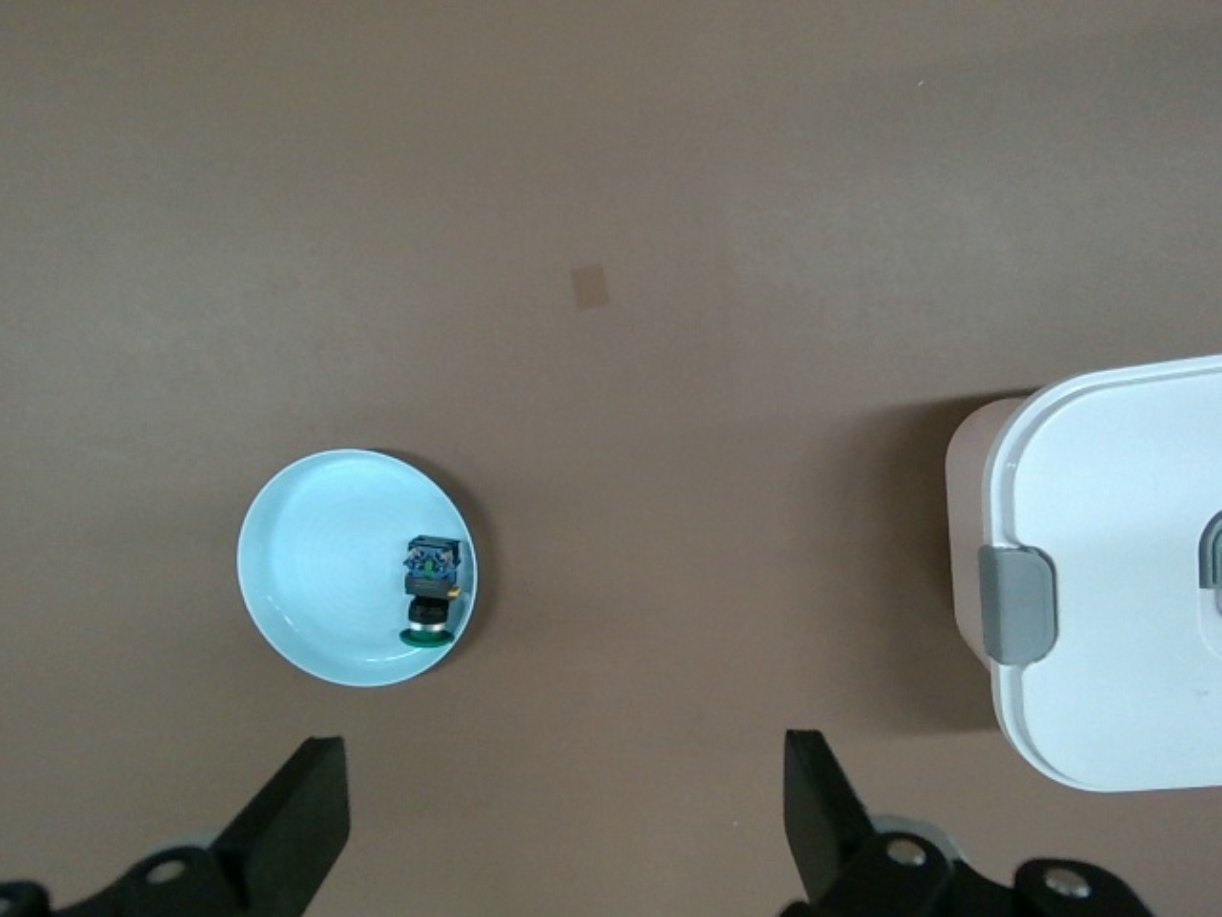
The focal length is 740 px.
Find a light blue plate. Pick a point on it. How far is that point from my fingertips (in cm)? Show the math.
Where the fingertips would meet: pixel (570, 746), depth ≈ 16.4 cm
Light blue plate: pixel (329, 526), depth ≈ 57.0 cm
Ahead = object depth - fingertip depth = 57.0 - 16.4 = 40.6 cm
Right of the fingertips ≈ -21.2 cm
Down from the fingertips ≈ -1.6 cm
Distance = √(ahead² + right² + down²) = √(40.6² + (-21.2)² + (-1.6)²) = 45.8 cm
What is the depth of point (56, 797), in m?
0.62
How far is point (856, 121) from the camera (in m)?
0.51
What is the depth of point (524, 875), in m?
0.60
